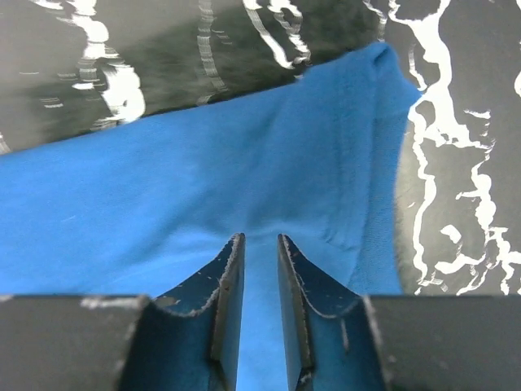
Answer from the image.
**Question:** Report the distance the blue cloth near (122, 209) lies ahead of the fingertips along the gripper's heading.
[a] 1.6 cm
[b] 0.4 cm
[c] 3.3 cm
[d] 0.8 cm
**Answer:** [c] 3.3 cm

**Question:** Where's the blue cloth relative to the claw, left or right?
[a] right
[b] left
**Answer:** [b] left

